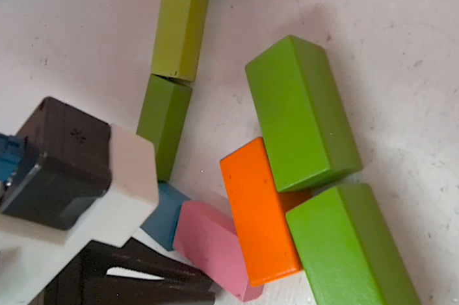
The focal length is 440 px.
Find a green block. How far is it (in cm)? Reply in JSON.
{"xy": [368, 304], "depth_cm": 16.4}
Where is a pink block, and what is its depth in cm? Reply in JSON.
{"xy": [208, 244], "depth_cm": 24.3}
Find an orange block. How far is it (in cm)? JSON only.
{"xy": [260, 206], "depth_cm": 20.4}
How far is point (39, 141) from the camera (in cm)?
14.2
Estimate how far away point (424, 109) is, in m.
0.18
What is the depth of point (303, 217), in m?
0.19
